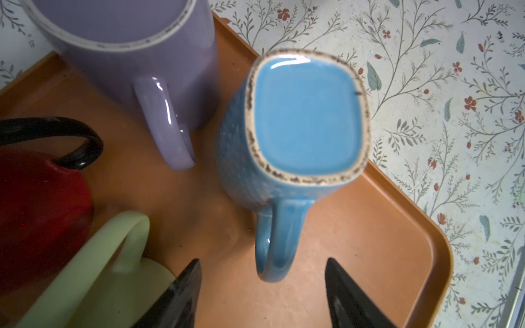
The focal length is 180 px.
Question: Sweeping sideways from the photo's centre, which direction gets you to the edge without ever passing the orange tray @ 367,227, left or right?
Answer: left

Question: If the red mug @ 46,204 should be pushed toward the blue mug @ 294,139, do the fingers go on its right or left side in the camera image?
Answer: left

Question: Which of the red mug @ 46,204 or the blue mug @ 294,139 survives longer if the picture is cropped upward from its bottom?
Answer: the blue mug

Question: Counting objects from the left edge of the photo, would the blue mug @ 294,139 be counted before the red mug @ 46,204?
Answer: no

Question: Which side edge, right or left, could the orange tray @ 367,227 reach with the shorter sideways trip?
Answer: right

